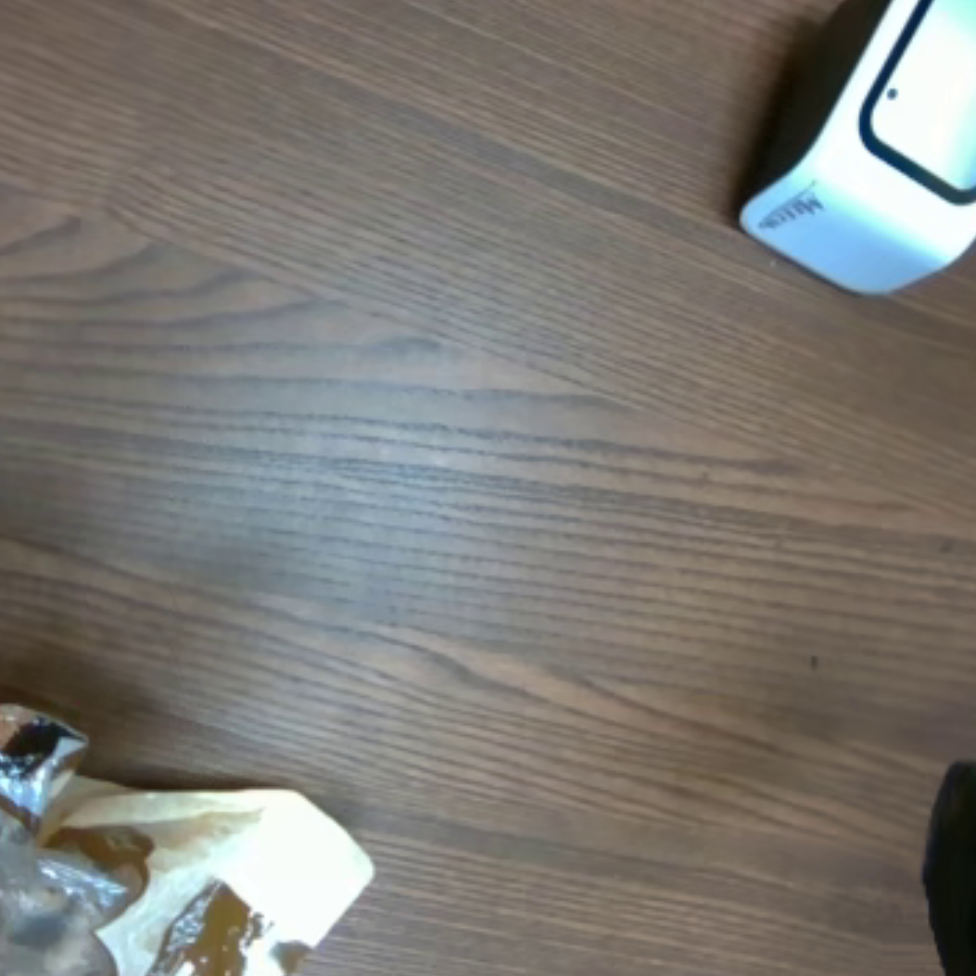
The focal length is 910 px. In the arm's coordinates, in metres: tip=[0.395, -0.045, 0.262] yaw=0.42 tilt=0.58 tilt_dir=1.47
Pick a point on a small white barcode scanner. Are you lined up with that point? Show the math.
Small white barcode scanner: at (932, 73)
Spot straight below the gripper: (224, 599)
Error right in the image ~ 0.269 m
Error up in the image ~ 0.216 m
Image right, in the arm's axes = (cos(yaw), sin(yaw)) = (cos(0.42), sin(0.42)) = (0.913, 0.408)
Image up, in the arm's axes = (-sin(yaw), cos(yaw)) = (-0.408, 0.913)
Move = error right * image right + error up * image up = 0.269 * (0.913, 0.408) + 0.216 * (-0.408, 0.913) = (0.157, 0.307) m
New position = tip + move = (0.395, -0.045) + (0.157, 0.307) = (0.552, 0.262) m
Distance to move = sqrt(0.157**2 + 0.307**2) = 0.345 m
Lined up (within 0.02 m)? 0.345 >= 0.02, so no
